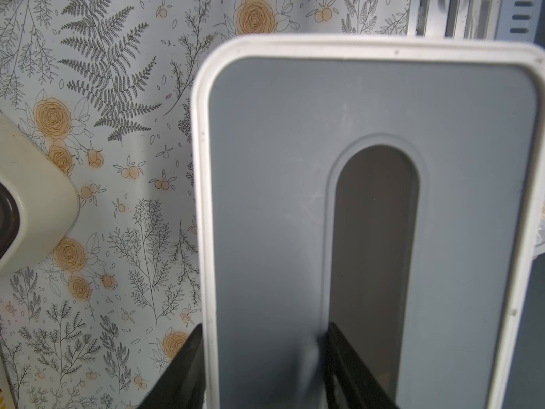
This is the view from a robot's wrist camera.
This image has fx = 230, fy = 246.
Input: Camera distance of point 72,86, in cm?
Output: 23.3 centimetres
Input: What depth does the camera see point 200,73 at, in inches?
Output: 2.6 inches
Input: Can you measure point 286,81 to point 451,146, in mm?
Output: 58 millimetres
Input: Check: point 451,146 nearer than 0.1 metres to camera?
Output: yes
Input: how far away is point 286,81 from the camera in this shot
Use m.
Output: 0.070 metres
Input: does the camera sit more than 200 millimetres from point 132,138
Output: yes
